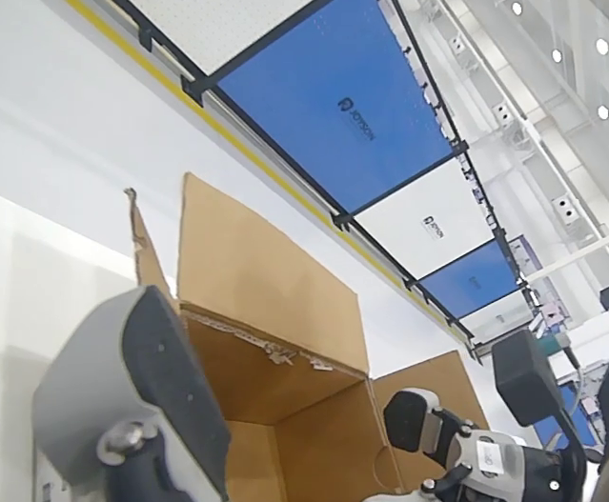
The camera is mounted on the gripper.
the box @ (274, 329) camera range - 0.43 m
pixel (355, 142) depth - 3.05 m
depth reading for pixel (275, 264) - 0.47 m
